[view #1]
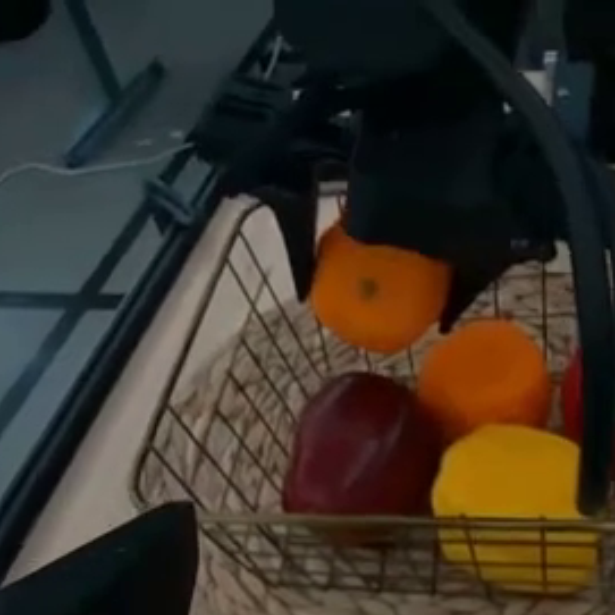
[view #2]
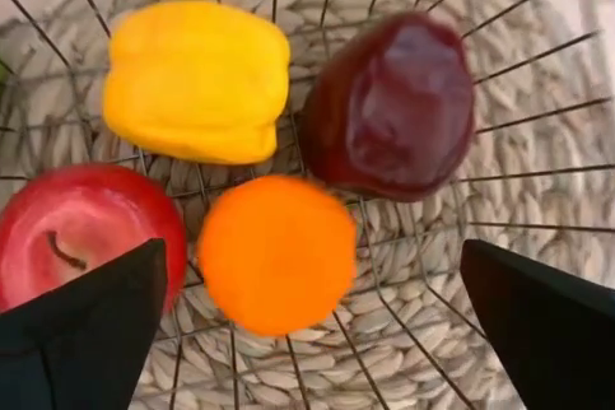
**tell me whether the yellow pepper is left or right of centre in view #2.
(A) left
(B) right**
(A) left

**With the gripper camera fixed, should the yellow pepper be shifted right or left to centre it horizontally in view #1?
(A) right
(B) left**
(B) left

